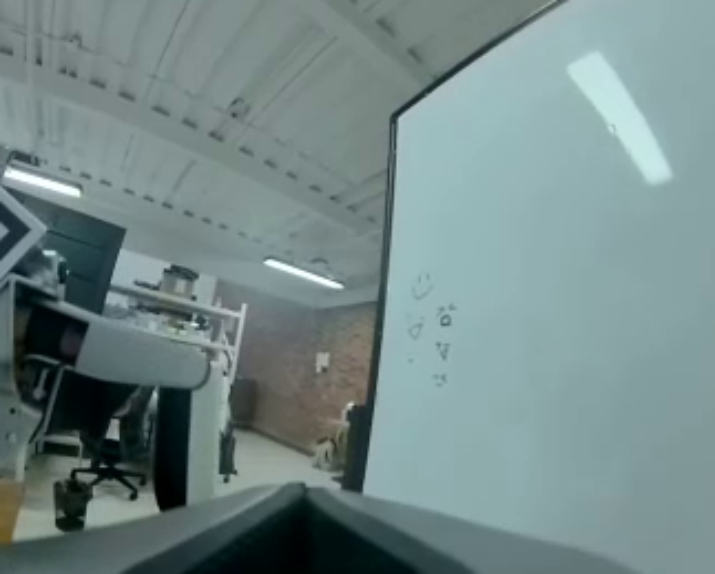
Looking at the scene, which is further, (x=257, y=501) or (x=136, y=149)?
(x=136, y=149)

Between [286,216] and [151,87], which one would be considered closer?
[151,87]

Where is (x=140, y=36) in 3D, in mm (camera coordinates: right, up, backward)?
(-1242, 1545, -1519)

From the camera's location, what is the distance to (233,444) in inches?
125.36

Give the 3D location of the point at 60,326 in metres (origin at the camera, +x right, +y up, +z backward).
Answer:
(-0.158, -0.019, -0.138)

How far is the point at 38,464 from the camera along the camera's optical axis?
1.858m

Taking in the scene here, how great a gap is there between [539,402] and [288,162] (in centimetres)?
284.8

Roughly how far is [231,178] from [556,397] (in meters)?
3.247

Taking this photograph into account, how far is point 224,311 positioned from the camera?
3.707 metres

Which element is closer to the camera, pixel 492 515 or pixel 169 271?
pixel 492 515

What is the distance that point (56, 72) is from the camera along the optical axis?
161.0 cm

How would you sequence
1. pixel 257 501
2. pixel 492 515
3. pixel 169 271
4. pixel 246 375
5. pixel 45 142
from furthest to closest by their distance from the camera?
pixel 246 375 > pixel 169 271 > pixel 45 142 > pixel 492 515 > pixel 257 501

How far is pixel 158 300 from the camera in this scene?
3.337 m

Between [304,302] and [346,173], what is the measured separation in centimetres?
221.2

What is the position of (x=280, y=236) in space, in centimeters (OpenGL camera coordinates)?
(-97.3, 65.7, -415.3)

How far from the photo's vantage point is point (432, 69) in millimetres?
1855

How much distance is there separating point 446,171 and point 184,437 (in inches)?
19.29

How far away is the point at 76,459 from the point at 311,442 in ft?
9.198

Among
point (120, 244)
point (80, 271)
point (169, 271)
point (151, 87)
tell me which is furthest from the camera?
point (169, 271)

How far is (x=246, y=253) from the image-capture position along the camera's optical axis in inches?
168.14

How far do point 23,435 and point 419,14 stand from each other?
6.931 ft

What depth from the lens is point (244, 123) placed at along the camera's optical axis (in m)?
2.306

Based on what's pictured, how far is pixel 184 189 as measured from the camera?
3.182m
